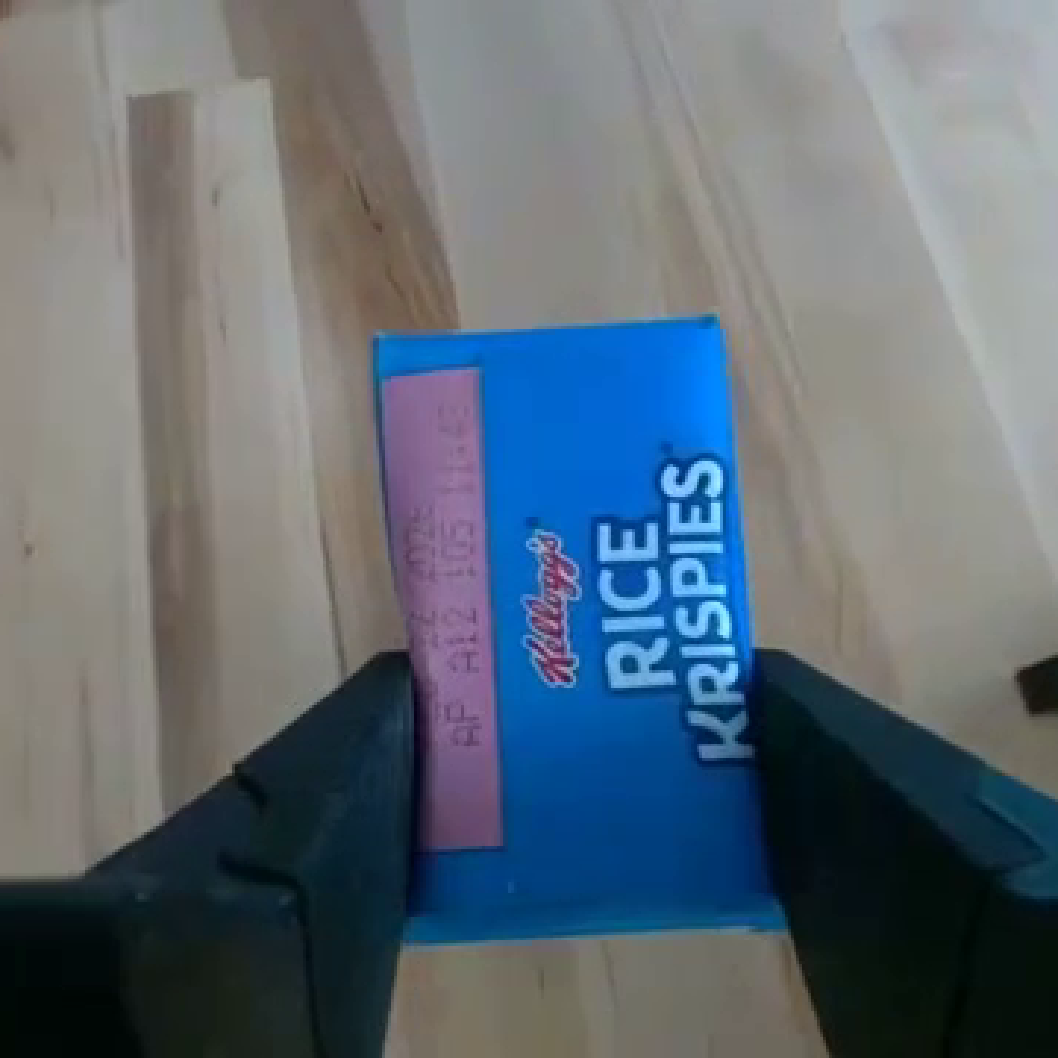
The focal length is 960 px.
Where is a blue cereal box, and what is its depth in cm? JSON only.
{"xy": [565, 545], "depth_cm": 10.8}
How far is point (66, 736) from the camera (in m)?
0.228
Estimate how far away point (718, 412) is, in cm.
11.3
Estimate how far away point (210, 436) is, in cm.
25.3
